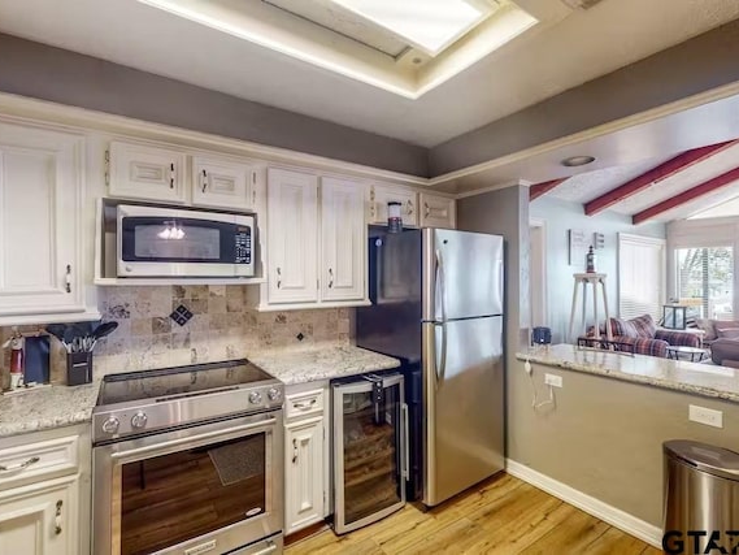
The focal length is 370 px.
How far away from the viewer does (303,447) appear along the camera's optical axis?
6.99ft

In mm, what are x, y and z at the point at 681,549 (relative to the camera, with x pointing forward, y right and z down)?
(1776, 1501, 1306)

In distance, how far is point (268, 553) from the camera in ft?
6.44

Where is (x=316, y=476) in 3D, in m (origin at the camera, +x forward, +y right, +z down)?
(2.18, -0.31, 1.15)

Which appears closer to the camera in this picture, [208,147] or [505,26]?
[505,26]

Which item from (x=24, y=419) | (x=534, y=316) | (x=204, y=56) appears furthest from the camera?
(x=534, y=316)

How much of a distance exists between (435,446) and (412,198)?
5.85 ft

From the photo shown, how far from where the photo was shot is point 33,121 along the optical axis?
1.71 meters

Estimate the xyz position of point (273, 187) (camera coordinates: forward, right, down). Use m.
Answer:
(2.30, -0.59, -0.55)

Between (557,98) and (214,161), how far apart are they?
1957mm

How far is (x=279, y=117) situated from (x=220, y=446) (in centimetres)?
188

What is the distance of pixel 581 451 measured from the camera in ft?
7.94

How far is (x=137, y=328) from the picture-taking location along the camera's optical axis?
7.20 ft

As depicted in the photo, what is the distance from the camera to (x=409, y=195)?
291 cm

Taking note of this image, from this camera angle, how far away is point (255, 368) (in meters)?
2.29

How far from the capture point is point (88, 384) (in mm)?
1973

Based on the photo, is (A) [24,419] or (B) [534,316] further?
(B) [534,316]

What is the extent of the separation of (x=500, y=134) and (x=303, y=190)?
4.33 feet

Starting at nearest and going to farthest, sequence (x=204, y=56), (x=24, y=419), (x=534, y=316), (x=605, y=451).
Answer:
(x=24, y=419) → (x=204, y=56) → (x=605, y=451) → (x=534, y=316)

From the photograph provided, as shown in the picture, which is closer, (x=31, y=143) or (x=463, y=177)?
(x=31, y=143)

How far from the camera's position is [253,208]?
2.23 metres

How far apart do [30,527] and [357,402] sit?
1.52m

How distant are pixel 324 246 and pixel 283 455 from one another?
1.27 metres
